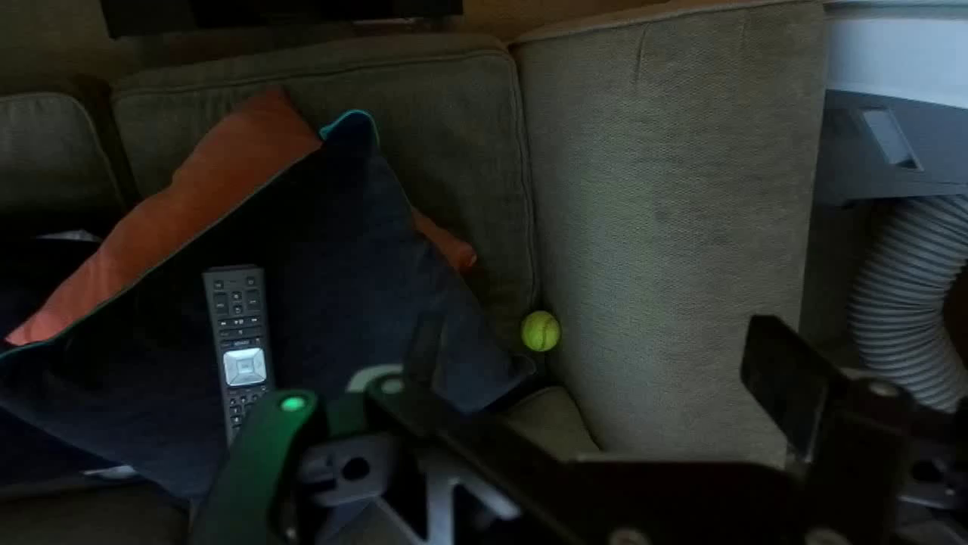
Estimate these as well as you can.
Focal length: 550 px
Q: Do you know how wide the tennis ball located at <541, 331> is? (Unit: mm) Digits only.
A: 62
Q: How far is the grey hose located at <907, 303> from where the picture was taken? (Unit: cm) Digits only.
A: 84.1
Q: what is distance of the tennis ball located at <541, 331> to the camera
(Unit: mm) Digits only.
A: 853
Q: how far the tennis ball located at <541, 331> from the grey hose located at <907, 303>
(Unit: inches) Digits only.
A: 21.9
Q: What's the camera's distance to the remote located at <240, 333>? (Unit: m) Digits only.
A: 0.501
